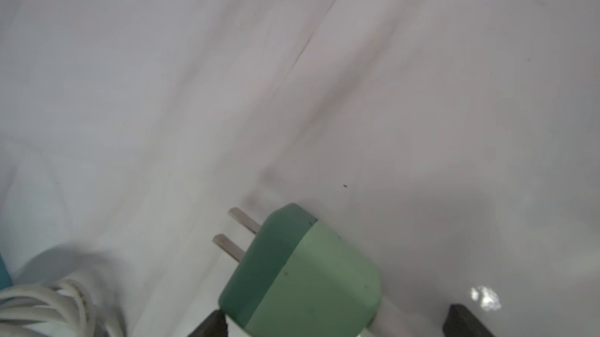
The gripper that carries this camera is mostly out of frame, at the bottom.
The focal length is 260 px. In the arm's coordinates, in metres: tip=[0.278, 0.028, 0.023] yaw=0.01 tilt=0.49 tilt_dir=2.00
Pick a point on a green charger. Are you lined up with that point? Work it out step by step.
Green charger: pixel (300, 292)
Going straight down, the gripper lands at: (330, 328)
Gap right in the image ≈ -0.007 m
Gap up in the image ≈ 0.019 m
Image right, in the arm's axes = (cos(yaw), sin(yaw)) = (cos(0.01), sin(0.01)) = (1.000, 0.010)
Image up, in the arm's axes = (-sin(yaw), cos(yaw)) = (-0.010, 1.000)
Move = gap right × image right + gap up × image up = -0.007 × (1.000, 0.010) + 0.019 × (-0.010, 1.000) = (-0.007, 0.019) m
New position = tip + move = (0.278, 0.028) + (-0.007, 0.019) = (0.271, 0.047) m
Distance to move = √((-0.007)² + 0.019²) = 0.02025 m
Lined up (within 0.02 m)? 0.02025 ≥ 0.02, so no
